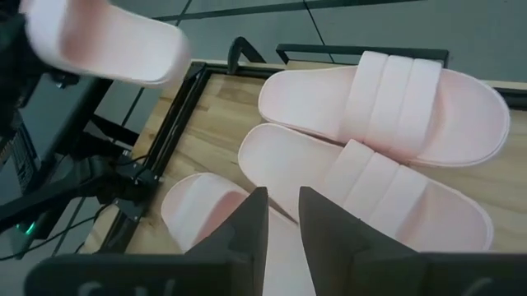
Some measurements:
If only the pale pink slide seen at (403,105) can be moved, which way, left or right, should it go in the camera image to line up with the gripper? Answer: left
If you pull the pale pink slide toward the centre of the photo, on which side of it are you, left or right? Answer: left
